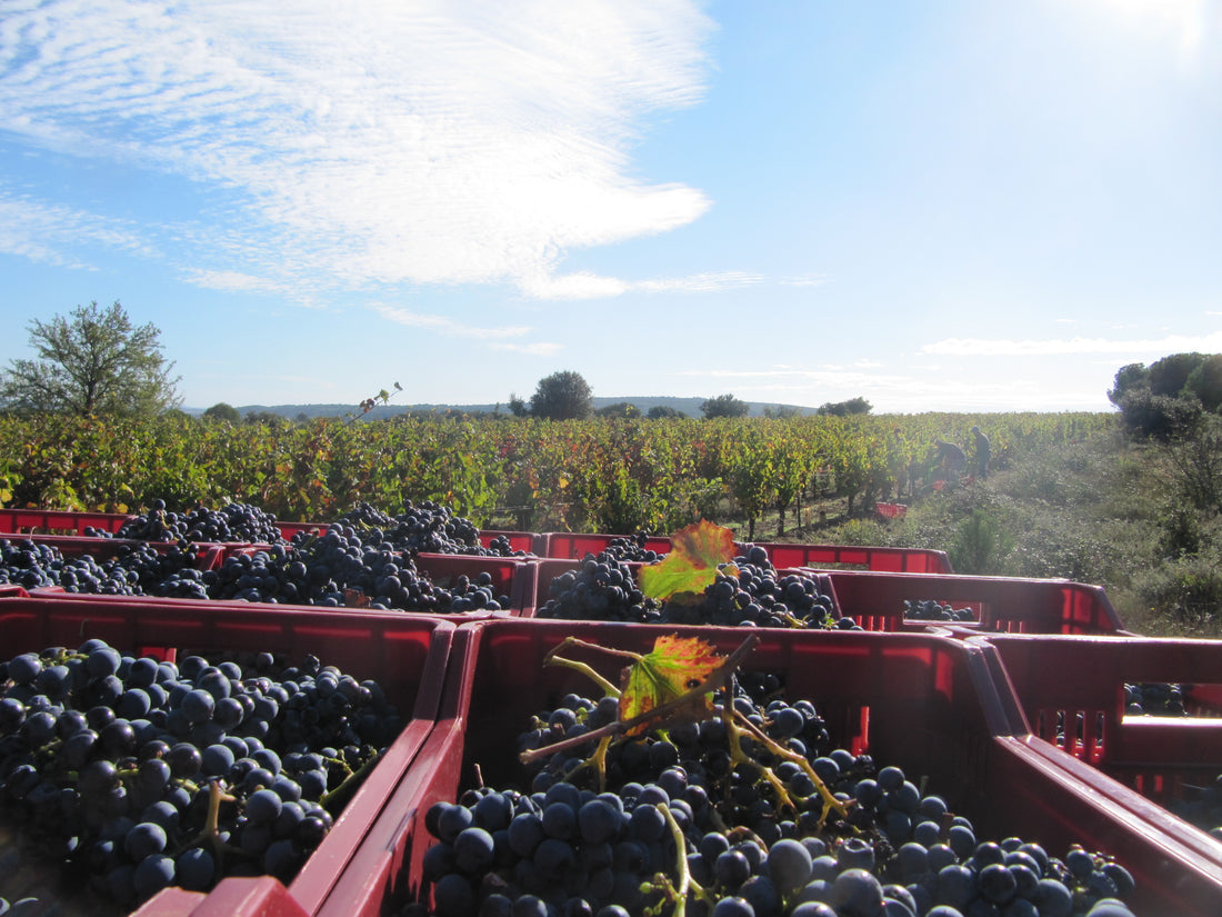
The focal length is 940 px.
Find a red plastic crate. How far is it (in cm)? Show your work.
Position in the image: (774, 554)
Edge pixels: (540, 536), (948, 561)
Span in pixels = sqrt((948 - 540)^2 + (561 - 536)^2) = 409 px
Physical span: about 55.7 cm
Depth = focal length * physical span / span in pixels = 940 * 55.7 / 409 = 128.0 cm
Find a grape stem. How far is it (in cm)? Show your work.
Position in the image: (652, 713)
Edge pixels: (518, 757), (758, 643)
Span in pixels = sqrt((758 - 518)^2 + (757 - 643)^2) = 266 px
Physical span: about 14.7 cm
Depth = focal length * physical span / span in pixels = 940 * 14.7 / 266 = 51.9 cm
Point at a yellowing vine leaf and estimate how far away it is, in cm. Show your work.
Position in the image: (669, 679)
Edge pixels: (620, 709), (712, 649)
Span in pixels = sqrt((712 - 620)^2 + (709 - 649)^2) = 110 px
Physical span: about 6.4 cm
Depth = focal length * physical span / span in pixels = 940 * 6.4 / 110 = 54.7 cm
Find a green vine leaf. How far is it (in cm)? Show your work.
Position in the image: (689, 562)
Edge pixels: (645, 595), (731, 532)
Span in pixels = sqrt((731 - 645)^2 + (595 - 532)^2) = 107 px
Physical span: about 8.4 cm
Depth = focal length * physical span / span in pixels = 940 * 8.4 / 107 = 73.8 cm
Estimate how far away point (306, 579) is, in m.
0.990
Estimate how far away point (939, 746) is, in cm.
65.4
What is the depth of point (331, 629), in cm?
68.7
